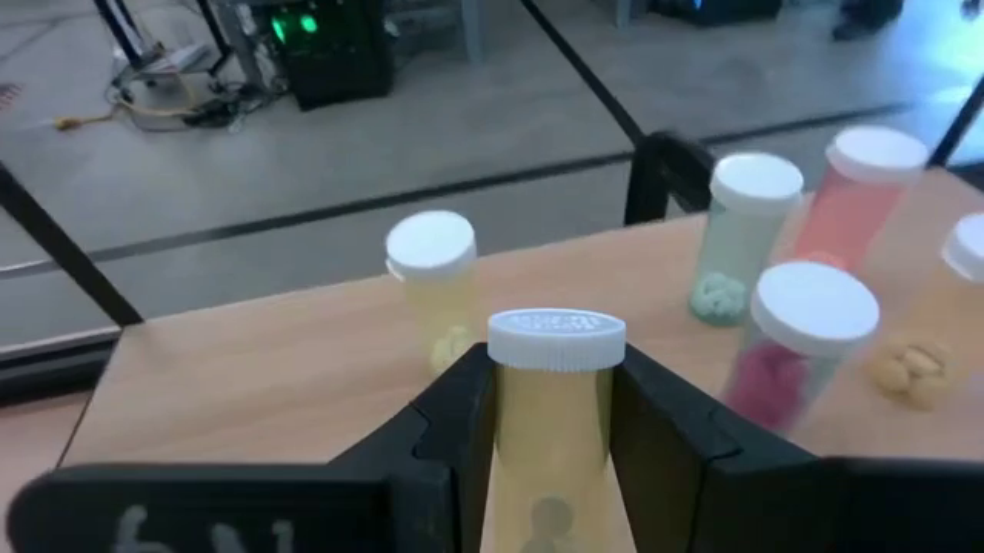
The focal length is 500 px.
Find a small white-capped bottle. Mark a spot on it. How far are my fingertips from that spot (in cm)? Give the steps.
Where the fingertips would meet: pixel (544, 363), depth ≈ 10.9 cm
Small white-capped bottle: pixel (757, 182), depth ≈ 15.6 cm
Forward = object depth - fingertip depth = 15.6 - 10.9 = 4.7 cm
Right of the fingertips ≈ 7.2 cm
Down from the fingertips ≈ -4.9 cm
Straight-line distance = sqrt(forward^2 + right^2 + down^2) = sqrt(4.7^2 + 7.2^2 + (-4.9)^2) = 9.9 cm
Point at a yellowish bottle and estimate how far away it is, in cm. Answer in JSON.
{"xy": [432, 252], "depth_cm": 14.5}
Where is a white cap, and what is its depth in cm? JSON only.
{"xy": [815, 306], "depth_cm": 11.8}
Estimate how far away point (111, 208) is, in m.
1.88
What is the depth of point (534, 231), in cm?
160.5
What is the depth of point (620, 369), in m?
0.09
